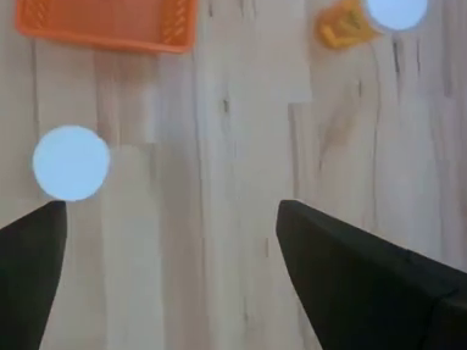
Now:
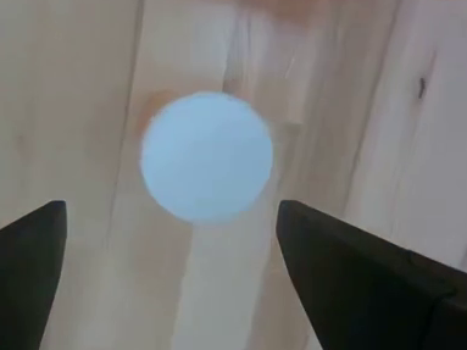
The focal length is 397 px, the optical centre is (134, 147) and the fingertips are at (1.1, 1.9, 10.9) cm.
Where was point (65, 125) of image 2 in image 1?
out of view
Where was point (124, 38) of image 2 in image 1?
[28, 110]
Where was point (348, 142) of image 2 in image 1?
[189, 148]
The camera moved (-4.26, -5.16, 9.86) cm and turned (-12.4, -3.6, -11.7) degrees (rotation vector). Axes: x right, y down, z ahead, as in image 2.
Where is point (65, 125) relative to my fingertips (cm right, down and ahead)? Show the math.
Same point in image 1: out of view, so can't triangulate
Depth ≈ 19.3 cm
Right of the camera = (x - centre x) × depth / focal length = (65 - 134) × 19.3 / 397 = -3.4 cm
Down from the camera = (y - centre y) × depth / focal length = (125 - 147) × 19.3 / 397 = -1.1 cm
Offset = (right, down, depth) - fingertips = (-3.4, -1.1, 19.3) - (1.1, 1.9, 10.9) = (-4.5, -3.0, 8.4) cm
Between the fingers? no
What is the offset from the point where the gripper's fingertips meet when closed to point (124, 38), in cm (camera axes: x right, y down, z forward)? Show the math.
Same point in image 1: (28, 110)
Lens distortion: small
With the camera's turn undone = (28, 110) rotated by (12.4, 3.6, 11.7) degrees = (69, 2)
Shift in x = 69 - 124 = -55 px
Pixels from centre = 69 - 134 = -65 px
Depth = (focal length × move right - pixels from centre × move ahead) / shift = (397 × (-4.26) - (-65) × 9.86) / (-55) = (-1691.22 - (-640.9)) / (-55) = -1050.32 / (-55) = 19.1 cm
Right of the camera = (x - centre x) × depth / focal length = (124 - 134) × 19.1 / 397 = -0.5 cm
Down from the camera = (y - centre y) × depth / focal length = (38 - 147) × 19.1 / 397 = -5.2 cm
Offset = (right, down, depth) - fingertips = (-0.5, -5.2, 19.1) - (1.1, 1.9, 10.9) = (-1.6, -7.1, 8.2) cm
Between the fingers? no
